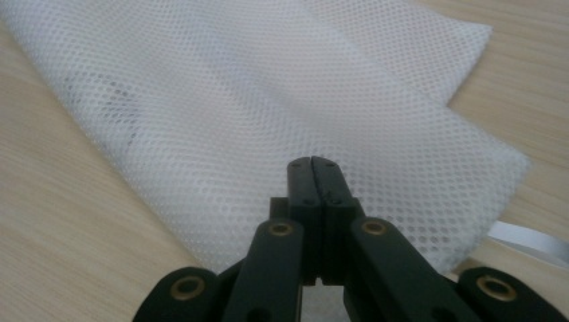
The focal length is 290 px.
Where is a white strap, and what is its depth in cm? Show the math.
Pixel: (530, 238)
Edges: (527, 252), (536, 231)
Apparent size = √((536 - 527)² + (252 - 231)²) = 23 px
Actual size ≈ 1.2 cm
Distance from the camera = focal length × actual size / apparent size = 290 × 1.2 / 23 = 15.1 cm
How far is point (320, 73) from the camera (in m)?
0.176
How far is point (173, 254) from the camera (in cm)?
15.0
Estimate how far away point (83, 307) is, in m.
0.142
